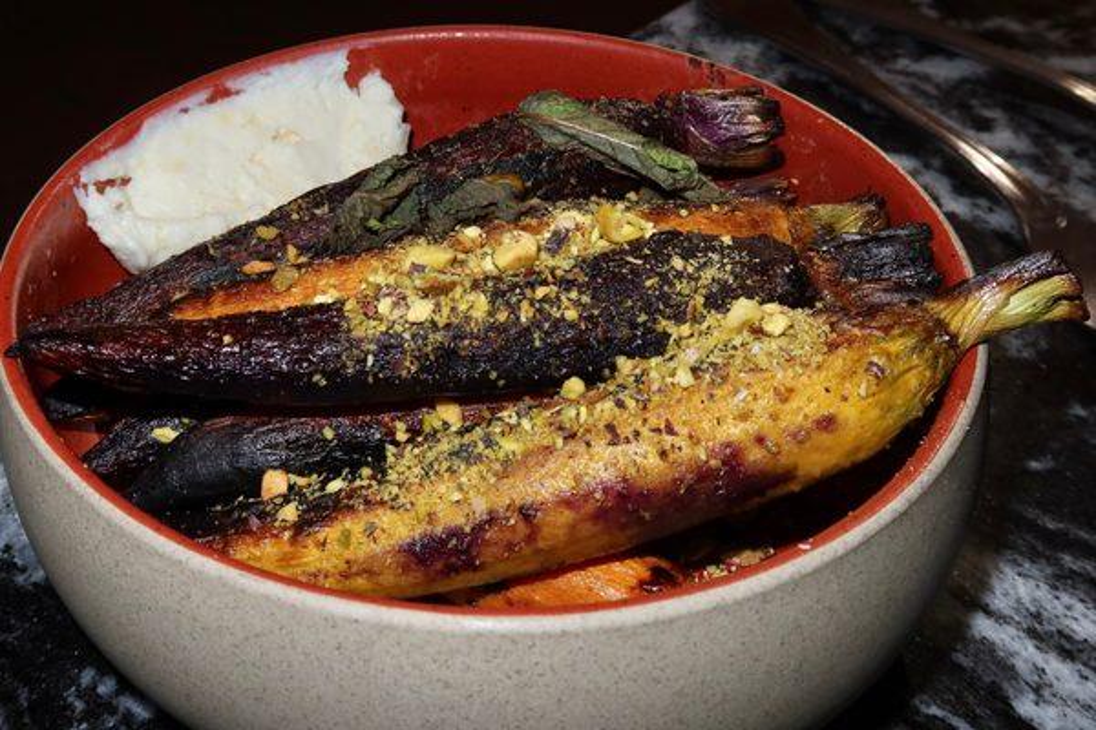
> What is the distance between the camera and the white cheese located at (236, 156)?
About 30.0 cm
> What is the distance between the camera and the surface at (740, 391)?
About 24.1 cm
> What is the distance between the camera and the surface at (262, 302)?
About 25.9 cm
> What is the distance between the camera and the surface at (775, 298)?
About 25.6 cm
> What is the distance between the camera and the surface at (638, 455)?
About 23.9 cm
